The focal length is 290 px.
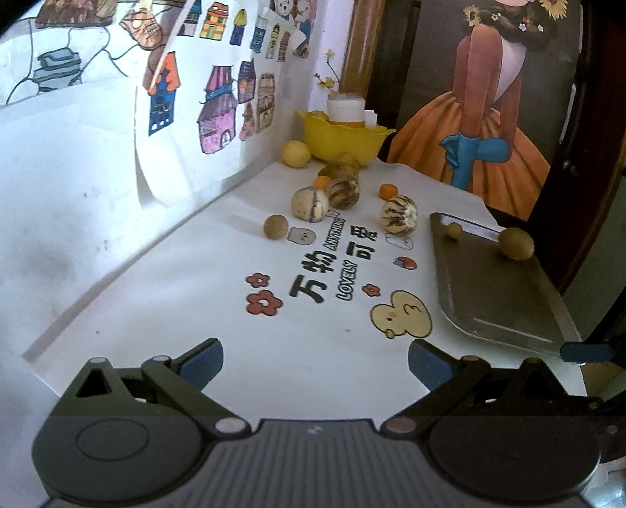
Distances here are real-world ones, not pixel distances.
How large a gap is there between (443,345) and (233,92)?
37.6 centimetres

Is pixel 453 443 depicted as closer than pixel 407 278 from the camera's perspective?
Yes

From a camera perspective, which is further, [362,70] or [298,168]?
[362,70]

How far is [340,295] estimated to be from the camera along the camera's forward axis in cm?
26.8

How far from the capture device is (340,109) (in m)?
0.538

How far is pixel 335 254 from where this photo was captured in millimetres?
324

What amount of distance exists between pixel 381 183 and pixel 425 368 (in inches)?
19.98

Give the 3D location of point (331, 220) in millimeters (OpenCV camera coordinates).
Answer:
(21, -69, 392)

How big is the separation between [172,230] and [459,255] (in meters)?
0.376

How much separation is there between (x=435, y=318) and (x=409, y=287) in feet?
0.156

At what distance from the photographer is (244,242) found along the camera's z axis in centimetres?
31.1

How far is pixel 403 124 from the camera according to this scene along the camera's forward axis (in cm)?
83.7

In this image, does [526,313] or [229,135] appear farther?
[229,135]

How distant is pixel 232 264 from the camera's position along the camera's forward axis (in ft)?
0.906

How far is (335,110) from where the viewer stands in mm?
542

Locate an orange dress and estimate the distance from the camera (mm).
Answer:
[497, 177], 838 mm

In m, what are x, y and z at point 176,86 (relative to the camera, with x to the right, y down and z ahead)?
(-0.135, -0.179, 0.215)

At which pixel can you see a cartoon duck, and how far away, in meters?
(400, 314), 0.258 meters

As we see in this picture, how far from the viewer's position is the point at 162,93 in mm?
204
